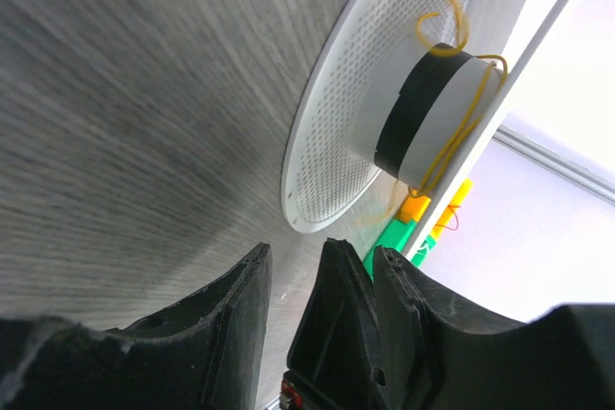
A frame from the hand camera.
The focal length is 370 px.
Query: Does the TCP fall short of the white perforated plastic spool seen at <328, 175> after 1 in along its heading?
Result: Yep.
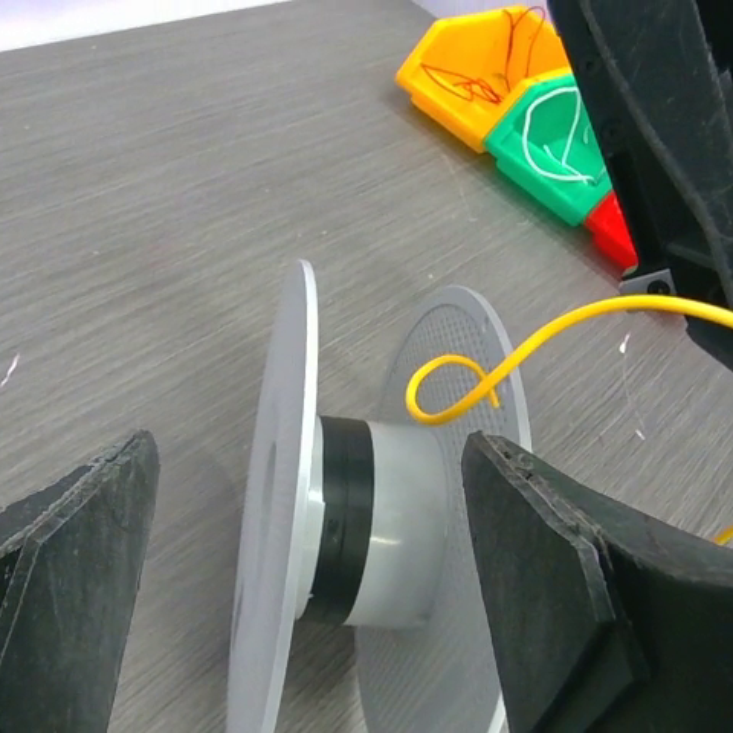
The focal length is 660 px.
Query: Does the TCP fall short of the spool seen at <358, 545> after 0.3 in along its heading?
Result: Yep.
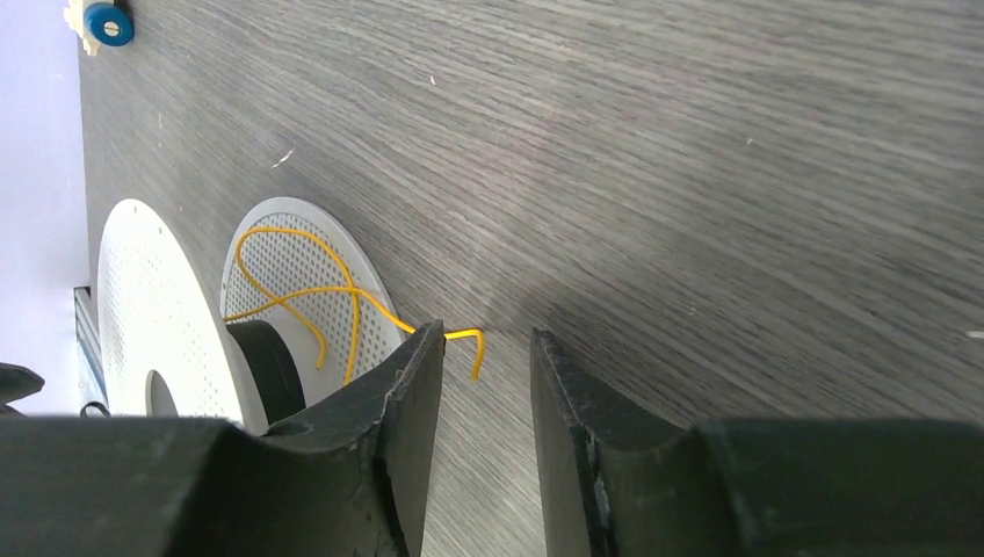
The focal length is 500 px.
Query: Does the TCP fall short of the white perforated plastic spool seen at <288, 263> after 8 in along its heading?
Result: Nope.
